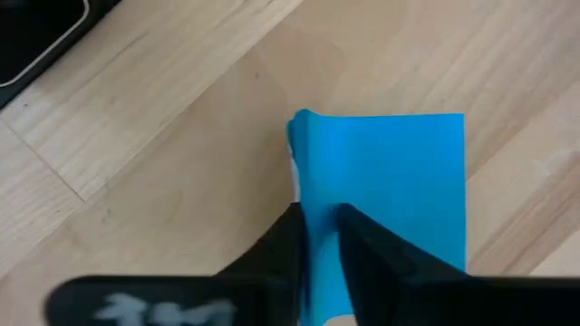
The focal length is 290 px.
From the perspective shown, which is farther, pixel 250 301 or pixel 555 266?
pixel 555 266

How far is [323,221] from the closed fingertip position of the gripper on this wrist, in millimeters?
16

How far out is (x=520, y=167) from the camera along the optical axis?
102 mm

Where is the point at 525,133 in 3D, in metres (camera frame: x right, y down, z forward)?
(0.081, -0.011, 0.100)

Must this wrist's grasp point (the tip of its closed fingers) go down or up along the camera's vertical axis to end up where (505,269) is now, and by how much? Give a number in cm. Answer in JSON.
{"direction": "down", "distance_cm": 1.9}

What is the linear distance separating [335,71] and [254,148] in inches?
1.42

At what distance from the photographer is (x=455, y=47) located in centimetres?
9.6

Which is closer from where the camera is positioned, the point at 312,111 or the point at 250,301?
the point at 250,301

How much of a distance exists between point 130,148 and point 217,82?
35 mm

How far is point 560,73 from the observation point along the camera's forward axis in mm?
99

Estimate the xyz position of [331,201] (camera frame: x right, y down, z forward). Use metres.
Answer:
(0.013, 0.012, 0.093)

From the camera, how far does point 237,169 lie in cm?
9.6

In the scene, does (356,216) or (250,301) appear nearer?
(250,301)

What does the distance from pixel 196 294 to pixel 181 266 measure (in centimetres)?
7.0

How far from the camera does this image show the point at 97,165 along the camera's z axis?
93mm

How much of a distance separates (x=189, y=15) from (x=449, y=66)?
0.279 feet

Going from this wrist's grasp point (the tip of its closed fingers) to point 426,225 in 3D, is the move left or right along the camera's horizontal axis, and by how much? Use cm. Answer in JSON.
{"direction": "right", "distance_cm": 3.5}

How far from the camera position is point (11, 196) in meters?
0.092

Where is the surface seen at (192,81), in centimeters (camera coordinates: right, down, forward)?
(-3.1, -2.6, 9.2)

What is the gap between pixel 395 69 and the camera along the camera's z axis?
95 millimetres

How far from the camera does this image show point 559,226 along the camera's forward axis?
4.12 inches

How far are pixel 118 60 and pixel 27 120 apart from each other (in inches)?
1.34

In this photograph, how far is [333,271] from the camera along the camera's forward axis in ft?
0.317

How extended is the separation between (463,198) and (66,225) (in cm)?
13.2

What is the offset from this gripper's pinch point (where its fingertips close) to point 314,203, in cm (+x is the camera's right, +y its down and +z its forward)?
(-0.3, -0.6, -1.8)
